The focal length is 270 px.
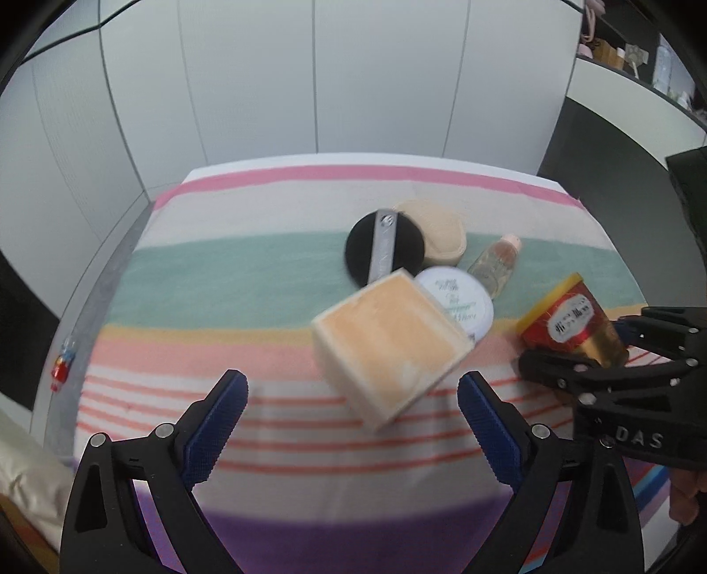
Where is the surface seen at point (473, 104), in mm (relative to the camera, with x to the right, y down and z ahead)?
(418, -667, 681)

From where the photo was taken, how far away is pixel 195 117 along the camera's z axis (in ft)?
2.385

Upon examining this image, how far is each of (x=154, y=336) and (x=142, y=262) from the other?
0.086 metres

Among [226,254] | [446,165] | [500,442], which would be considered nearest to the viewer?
[500,442]

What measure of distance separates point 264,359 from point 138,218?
4.375ft

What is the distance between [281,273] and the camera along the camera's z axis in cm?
18.0

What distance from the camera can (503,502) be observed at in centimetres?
9.6

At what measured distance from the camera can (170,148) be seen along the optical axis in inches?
32.26

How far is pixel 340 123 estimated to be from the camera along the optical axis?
0.797 m

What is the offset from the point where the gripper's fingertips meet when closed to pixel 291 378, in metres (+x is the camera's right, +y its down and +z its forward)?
(-0.032, 0.008, 0.008)

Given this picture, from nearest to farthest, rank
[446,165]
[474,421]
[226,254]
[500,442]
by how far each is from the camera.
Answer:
[500,442], [474,421], [226,254], [446,165]

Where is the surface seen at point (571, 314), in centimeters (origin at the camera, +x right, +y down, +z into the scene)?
(11.6, 0.8, 10.8)

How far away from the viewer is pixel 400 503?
101mm

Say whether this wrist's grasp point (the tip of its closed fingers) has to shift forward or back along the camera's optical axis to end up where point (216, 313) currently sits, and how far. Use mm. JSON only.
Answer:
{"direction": "forward", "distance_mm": 29}

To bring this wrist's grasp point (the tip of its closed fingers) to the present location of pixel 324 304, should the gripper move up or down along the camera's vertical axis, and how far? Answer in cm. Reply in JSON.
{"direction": "up", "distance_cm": 3.1}

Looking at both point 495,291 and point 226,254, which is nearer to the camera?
point 495,291

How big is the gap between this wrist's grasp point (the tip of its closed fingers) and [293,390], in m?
0.033

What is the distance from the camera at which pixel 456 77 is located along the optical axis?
610 mm

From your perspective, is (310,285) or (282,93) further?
(282,93)

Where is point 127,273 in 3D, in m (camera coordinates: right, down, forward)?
(-0.196, -0.022, 0.177)

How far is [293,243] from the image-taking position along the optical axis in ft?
0.644

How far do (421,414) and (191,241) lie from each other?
215 millimetres

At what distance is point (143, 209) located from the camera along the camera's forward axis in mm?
994

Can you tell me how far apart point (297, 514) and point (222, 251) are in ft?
0.603

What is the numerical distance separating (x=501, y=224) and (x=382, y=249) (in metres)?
0.144

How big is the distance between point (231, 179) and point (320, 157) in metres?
0.104

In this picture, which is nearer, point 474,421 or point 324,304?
point 474,421
